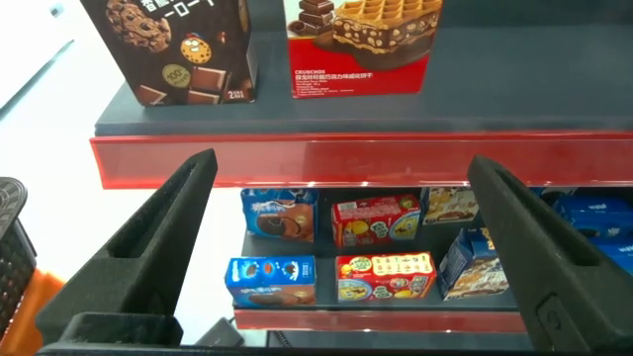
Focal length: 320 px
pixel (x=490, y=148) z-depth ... 0.234 meters
